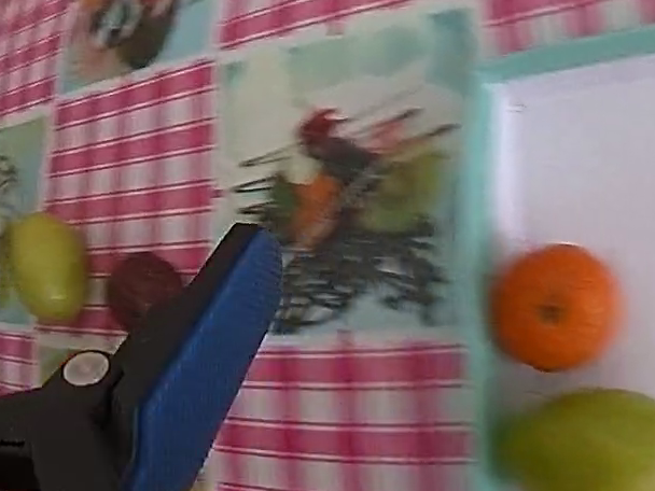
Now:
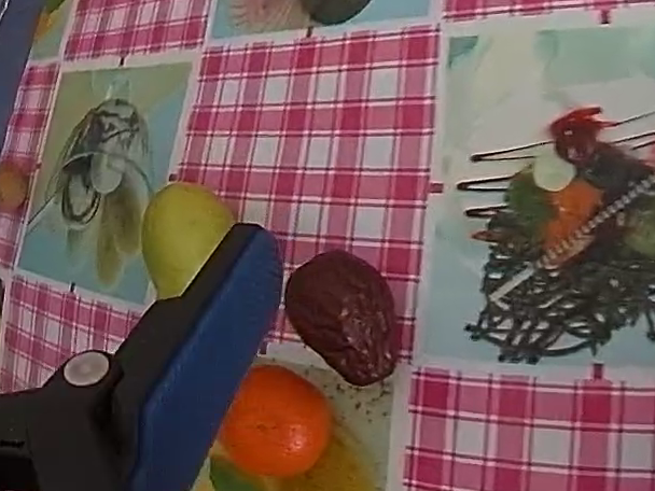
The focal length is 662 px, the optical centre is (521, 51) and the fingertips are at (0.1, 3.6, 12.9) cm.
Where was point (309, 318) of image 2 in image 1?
[126, 315]
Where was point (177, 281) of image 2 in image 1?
[42, 301]
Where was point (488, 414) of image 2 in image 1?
[268, 381]
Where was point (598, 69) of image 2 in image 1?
[330, 75]
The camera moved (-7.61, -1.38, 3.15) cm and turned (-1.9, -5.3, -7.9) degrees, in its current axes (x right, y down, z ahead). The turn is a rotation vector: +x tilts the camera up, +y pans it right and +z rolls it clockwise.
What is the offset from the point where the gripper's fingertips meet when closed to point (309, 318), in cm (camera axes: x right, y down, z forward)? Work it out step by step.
In image 1: (126, 315)
Lens distortion: too large to triangulate
Depth by eye ≈ 18.5 cm
Right of the camera ≈ -6.5 cm
Down from the camera ≈ 8.2 cm
Offset = (right, down, depth) − fingertips = (-6.5, 8.2, 18.5) − (0.1, 3.6, 12.9) = (-6.6, 4.6, 5.6) cm
Between the fingers? no
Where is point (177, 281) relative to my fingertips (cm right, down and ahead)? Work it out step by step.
In image 1: (42, 301)
Lens distortion: too large to triangulate
Depth by eye ≈ 19.9 cm
Right of the camera ≈ -12.1 cm
Down from the camera ≈ 8.1 cm
Offset = (right, down, depth) − fingertips = (-12.1, 8.1, 19.9) − (0.1, 3.6, 12.9) = (-12.2, 4.5, 7.0) cm
Between the fingers? no
